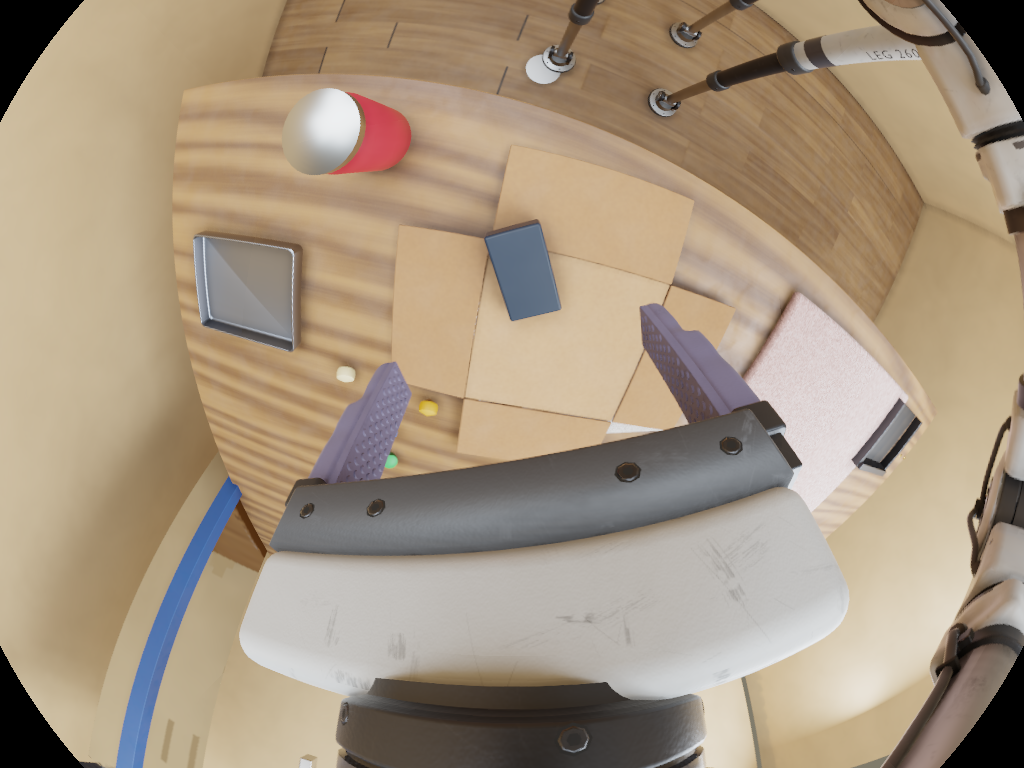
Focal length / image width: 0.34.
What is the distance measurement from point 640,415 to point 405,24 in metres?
1.230

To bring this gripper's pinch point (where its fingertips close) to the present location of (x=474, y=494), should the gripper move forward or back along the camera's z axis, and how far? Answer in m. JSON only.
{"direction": "back", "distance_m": 0.089}

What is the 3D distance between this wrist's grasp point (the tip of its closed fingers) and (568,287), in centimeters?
22.5

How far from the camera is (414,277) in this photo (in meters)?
0.353

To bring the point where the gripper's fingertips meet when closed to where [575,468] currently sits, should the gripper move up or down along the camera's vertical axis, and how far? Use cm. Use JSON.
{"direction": "down", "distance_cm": 3.0}

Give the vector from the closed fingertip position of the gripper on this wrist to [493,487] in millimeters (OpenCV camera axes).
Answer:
(-6, 34, -89)

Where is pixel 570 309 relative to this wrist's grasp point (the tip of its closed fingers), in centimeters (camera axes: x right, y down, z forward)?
(6.1, -6.6, 21.4)

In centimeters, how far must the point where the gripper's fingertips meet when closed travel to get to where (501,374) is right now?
26.4

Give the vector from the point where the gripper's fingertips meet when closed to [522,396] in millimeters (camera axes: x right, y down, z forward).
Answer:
(11, 30, 282)

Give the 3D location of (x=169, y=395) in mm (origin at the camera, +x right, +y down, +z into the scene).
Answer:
(-1164, 39, 767)

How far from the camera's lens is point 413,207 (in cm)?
31.4

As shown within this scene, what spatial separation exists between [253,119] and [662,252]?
19.35 inches

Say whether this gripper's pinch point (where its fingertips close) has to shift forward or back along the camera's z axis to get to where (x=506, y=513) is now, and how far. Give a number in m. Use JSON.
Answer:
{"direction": "back", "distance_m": 0.095}

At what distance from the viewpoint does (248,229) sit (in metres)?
0.310

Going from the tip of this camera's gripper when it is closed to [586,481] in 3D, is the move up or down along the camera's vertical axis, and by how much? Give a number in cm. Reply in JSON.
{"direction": "down", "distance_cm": 3.2}

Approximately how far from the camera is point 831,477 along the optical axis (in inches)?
22.72

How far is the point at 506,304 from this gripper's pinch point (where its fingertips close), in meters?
0.195

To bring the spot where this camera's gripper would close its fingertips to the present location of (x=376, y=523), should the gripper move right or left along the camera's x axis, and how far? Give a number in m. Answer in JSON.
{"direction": "left", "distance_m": 0.030}

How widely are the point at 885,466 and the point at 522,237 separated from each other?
115.6 centimetres

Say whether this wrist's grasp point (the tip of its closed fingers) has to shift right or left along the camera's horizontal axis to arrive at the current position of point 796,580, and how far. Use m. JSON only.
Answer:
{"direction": "right", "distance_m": 0.037}
